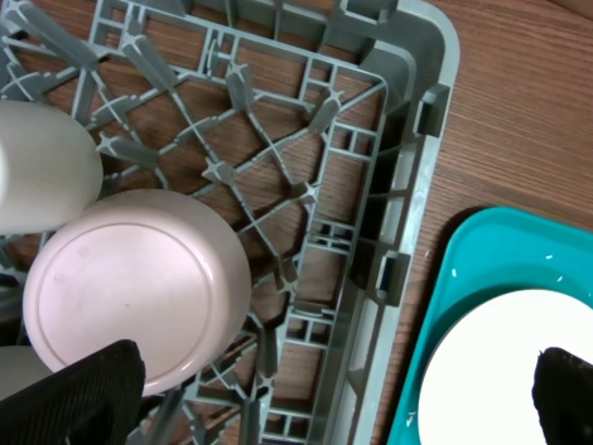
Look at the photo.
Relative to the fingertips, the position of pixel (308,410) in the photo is lower.
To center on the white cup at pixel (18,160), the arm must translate left.
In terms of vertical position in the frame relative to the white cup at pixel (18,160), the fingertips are further down.
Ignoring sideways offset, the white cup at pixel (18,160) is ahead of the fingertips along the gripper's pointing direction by 96 millimetres.
